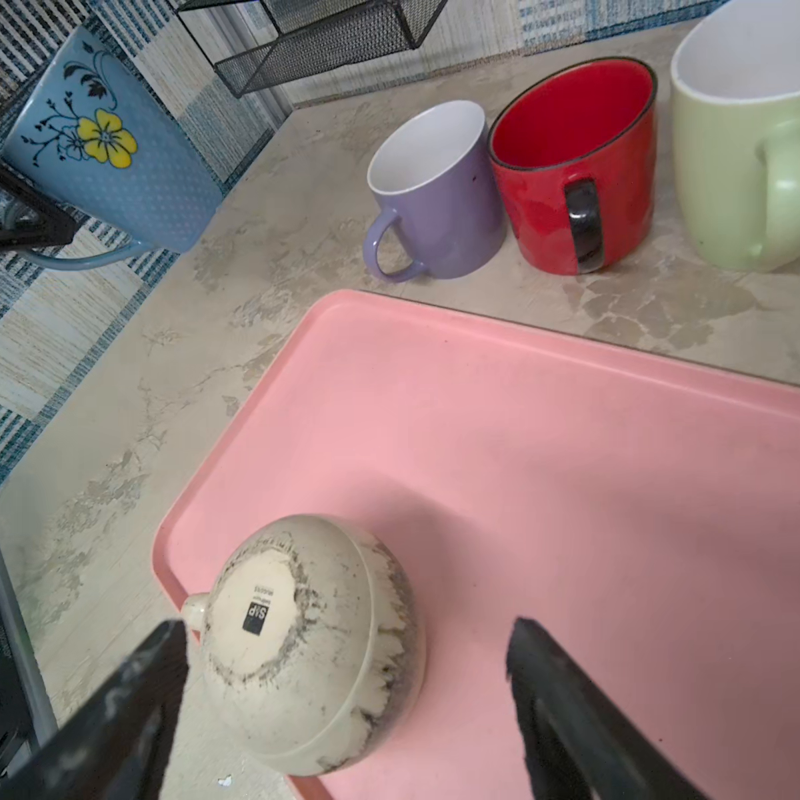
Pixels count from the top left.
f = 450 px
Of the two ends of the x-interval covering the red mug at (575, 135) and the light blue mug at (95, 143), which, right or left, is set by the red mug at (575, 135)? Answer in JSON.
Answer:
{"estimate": "right"}
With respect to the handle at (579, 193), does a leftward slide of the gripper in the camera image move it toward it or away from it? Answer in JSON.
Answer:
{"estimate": "away from it"}
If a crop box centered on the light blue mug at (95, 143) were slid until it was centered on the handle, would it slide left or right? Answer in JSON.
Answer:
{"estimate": "right"}
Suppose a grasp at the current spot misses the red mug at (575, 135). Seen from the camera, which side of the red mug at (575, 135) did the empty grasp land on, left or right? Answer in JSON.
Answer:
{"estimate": "left"}
